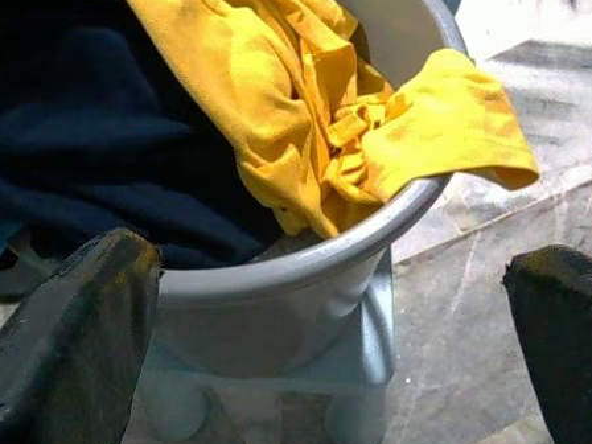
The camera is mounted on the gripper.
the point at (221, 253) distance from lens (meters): 0.293
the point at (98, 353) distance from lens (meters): 0.073
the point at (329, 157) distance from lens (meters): 0.378
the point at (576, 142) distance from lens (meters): 1.047
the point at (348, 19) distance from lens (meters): 0.427
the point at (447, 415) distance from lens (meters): 0.773
